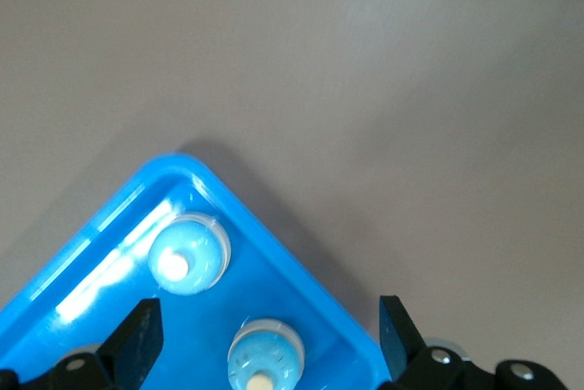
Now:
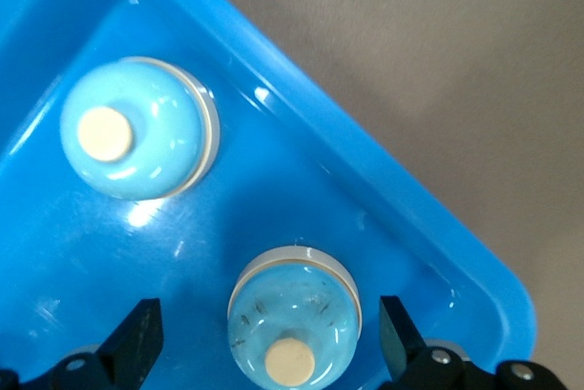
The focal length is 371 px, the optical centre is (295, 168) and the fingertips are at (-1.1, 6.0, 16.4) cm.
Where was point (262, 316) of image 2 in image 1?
[247, 360]
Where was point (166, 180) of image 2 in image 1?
[202, 285]
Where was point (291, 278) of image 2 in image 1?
[264, 340]
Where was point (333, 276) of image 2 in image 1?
[287, 341]
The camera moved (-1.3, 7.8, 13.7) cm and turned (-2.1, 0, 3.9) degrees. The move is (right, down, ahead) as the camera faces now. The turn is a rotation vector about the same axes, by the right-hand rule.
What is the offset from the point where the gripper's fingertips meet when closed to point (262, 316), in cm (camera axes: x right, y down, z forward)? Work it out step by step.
Same point in image 1: (247, 360)
Lens distortion: small
With the camera's turn undone = (247, 360) rotated by (2.1, 0, -3.9) degrees = (260, 346)
Parallax in y = 346 - 316 = 30 px
Pixels from centre = 346 - 168 = 178 px
Depth = (focal length × move down - pixels from centre × move ahead) / parallax = (371 × 7.8 - 178 × 13.7) / 30 = (2893.8 - 2438.6) / 30 = 455.2 / 30 = 15.2 cm
Right of the camera = (x - centre x) × depth / focal length = (262 - 295) × 15.2 / 371 = -1.4 cm
Down from the camera = (y - centre y) × depth / focal length = (316 - 168) × 15.2 / 371 = 6.1 cm
Offset = (right, down, depth) - fingertips = (-1.4, 6.1, 15.2) - (-1.1, 6.0, 16.4) = (-0.3, 0.1, -1.2) cm
Between the fingers? yes
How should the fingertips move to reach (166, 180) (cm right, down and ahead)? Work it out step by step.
Same point in image 1: (202, 285)
Lens distortion: small
With the camera's turn undone = (202, 285) rotated by (2.1, 0, -3.9) degrees = (211, 276)
Parallax in y = 276 - 180 = 96 px
Pixels from centre = 276 - 168 = 108 px
Depth = (focal length × move down - pixels from centre × move ahead) / parallax = (371 × 7.8 - 108 × 13.7) / 96 = (2893.8 - 1479.6) / 96 = 1414.2 / 96 = 14.7 cm
Right of the camera = (x - centre x) × depth / focal length = (166 - 295) × 14.7 / 371 = -5.1 cm
Down from the camera = (y - centre y) × depth / focal length = (180 - 168) × 14.7 / 371 = 0.5 cm
Offset = (right, down, depth) - fingertips = (-5.1, 0.5, 14.7) - (-1.1, 6.0, 16.4) = (-4.0, -5.5, -1.7) cm
Between the fingers? no
